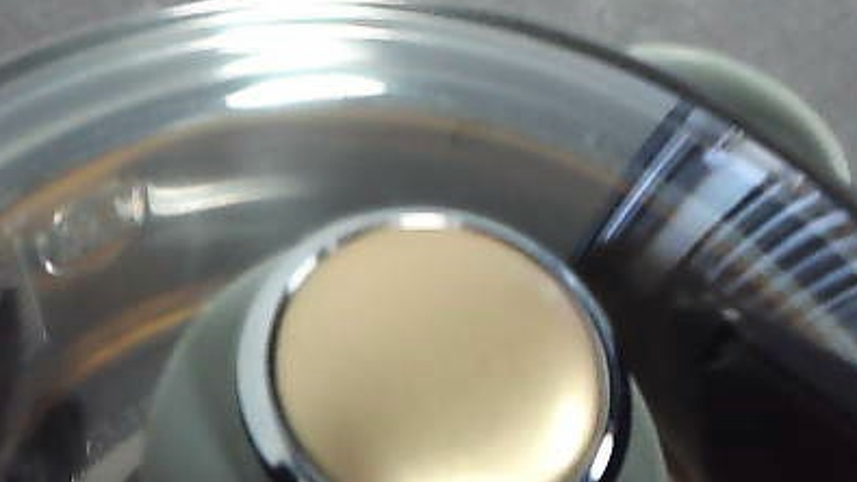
(1) How far across, left or right, is the lid at (124, 166) from the jaws?
Solution: left 4.8 cm
(2) Along the approach vector, what's the offset from the TCP to the lid at (124, 166)?
Solution: 8.0 cm
